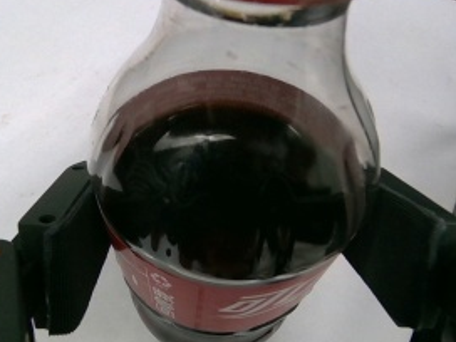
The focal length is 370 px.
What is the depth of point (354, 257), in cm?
10.0
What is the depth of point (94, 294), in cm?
18.9
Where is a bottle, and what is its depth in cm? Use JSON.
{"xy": [233, 161], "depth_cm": 6.5}
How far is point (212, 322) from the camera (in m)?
0.088
